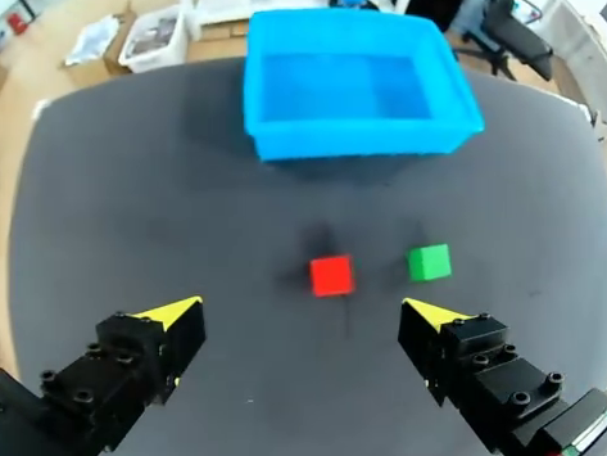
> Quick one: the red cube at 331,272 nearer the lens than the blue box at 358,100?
Yes
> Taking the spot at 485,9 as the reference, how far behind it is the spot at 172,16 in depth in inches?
8.4 inches
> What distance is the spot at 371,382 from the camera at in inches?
9.2 inches
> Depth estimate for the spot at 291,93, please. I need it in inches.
11.2 inches
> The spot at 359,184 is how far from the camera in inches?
10.6 inches
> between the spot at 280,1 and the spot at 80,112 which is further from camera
The spot at 280,1
